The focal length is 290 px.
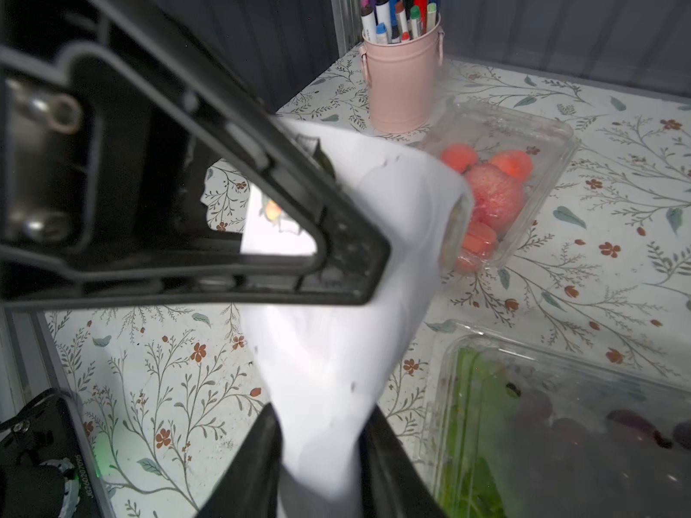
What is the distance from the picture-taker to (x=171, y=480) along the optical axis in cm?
24.9

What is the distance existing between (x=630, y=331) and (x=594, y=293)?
0.036m

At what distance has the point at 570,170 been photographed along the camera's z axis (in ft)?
1.176

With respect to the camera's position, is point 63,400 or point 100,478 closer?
point 100,478

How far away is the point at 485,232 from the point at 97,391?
432 mm

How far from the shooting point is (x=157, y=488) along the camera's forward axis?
247 millimetres

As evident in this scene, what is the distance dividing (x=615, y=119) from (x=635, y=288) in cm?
22.8

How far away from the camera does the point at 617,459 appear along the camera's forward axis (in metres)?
0.178

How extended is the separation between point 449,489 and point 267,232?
20.9 centimetres

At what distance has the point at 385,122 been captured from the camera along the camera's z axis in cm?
43.0

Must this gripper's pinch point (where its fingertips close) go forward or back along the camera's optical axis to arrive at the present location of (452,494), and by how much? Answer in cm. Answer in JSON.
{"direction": "forward", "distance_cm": 9.6}

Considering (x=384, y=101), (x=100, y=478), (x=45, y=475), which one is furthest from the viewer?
(x=384, y=101)

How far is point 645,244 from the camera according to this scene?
0.984 feet

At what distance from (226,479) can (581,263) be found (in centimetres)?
35.0

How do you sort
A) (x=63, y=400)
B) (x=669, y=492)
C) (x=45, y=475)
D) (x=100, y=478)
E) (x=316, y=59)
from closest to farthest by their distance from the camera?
(x=669, y=492) → (x=45, y=475) → (x=100, y=478) → (x=63, y=400) → (x=316, y=59)

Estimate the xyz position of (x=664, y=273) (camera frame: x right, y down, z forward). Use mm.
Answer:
(285, 11, 284)

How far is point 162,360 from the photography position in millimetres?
308

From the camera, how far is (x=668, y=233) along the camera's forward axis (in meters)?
0.302

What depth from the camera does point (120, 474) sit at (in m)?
0.256

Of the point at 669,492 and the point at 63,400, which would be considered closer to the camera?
the point at 669,492

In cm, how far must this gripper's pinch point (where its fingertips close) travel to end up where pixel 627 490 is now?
18.5

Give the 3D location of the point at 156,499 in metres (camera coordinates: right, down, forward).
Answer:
(-0.164, 0.194, 0.243)

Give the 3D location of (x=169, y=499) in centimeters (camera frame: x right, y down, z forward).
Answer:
(-15.1, 19.3, 24.2)

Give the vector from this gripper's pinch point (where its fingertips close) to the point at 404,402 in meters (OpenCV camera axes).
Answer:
(0.057, 0.066, 0.161)

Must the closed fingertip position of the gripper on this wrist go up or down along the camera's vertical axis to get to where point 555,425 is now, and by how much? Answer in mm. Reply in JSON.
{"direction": "down", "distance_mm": 49}

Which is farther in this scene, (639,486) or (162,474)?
(162,474)
